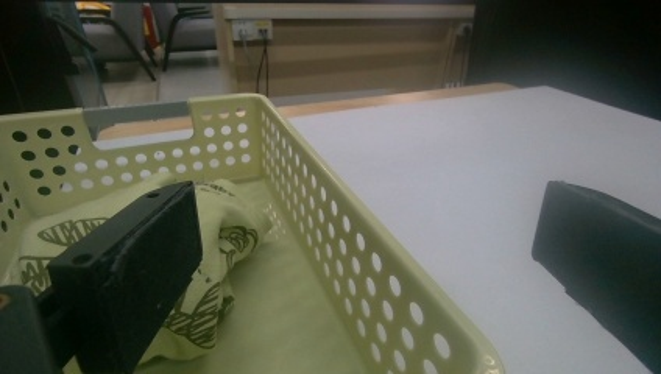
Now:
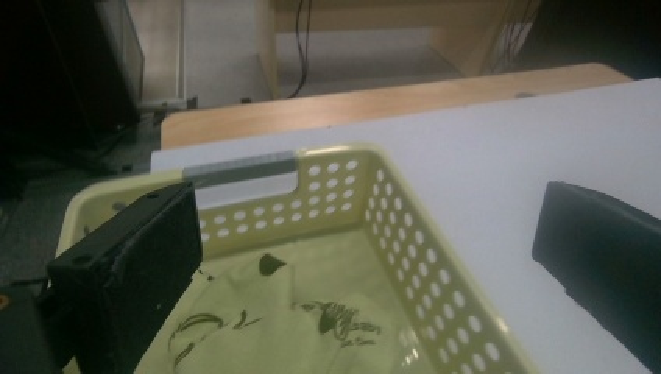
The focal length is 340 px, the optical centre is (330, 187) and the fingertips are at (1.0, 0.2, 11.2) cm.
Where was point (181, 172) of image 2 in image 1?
[81, 110]
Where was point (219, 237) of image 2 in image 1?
[123, 181]
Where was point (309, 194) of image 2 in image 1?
[206, 140]
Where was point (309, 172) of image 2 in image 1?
[202, 116]
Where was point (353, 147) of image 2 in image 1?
[239, 94]
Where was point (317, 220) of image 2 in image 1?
[219, 171]
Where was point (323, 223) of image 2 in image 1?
[226, 175]
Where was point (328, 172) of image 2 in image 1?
[219, 118]
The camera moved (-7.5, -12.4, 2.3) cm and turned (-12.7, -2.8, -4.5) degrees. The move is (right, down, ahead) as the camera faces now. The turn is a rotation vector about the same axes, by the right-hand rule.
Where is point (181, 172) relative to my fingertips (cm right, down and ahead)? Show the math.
In image 1: (81, 110)
Lens distortion: small
Without the rotation = (81, 110) rotated by (12.7, 2.8, 4.5) degrees = (96, 9)
Disparity in y = 9 − 172 = -163 px
Pixels from centre = 9 − 187 = -178 px
Depth = (focal length × move down − pixels from centre × move ahead) ÷ disparity = (340 × (-12.4) − (-178) × 2.3) ÷ (-163) = (-4216 − (-409.4)) ÷ (-163) = -3806.6 ÷ (-163) = 23.4 cm
Right of the camera = (x − centre x) × depth ÷ focal length = (181 − 330) × 23.4 ÷ 340 = -10.3 cm
Down from the camera = (y − centre y) × depth ÷ focal length = (172 − 187) × 23.4 ÷ 340 = -1.0 cm
Offset = (right, down, depth) − fingertips = (-10.3, -1.0, 23.4) − (1.0, 0.2, 11.2) = (-11.3, -1.2, 12.2) cm
Would closing now pinch that exact spot? no
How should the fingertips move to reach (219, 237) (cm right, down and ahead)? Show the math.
In image 1: (123, 181)
Lens distortion: small
Without the rotation = (123, 181) rotated by (12.7, 2.8, 4.5) degrees = (143, 89)
Disparity in y = 89 − 237 = -148 px
Pixels from centre = 89 − 187 = -98 px
Depth = (focal length × move down − pixels from centre × move ahead) ÷ disparity = (340 × (-12.4) − (-98) × 2.3) ÷ (-148) = (-4216 − (-225.4)) ÷ (-148) = -3990.6 ÷ (-148) = 27.0 cm
Right of the camera = (x − centre x) × depth ÷ focal length = (219 − 330) × 27.0 ÷ 340 = -8.8 cm
Down from the camera = (y − centre y) × depth ÷ focal length = (237 − 187) × 27.0 ÷ 340 = 4.0 cm
Offset = (right, down, depth) − fingertips = (-8.8, 4.0, 27.0) − (1.0, 0.2, 11.2) = (-9.8, 3.8, 15.8) cm
Would closing now pinch that exact spot? no
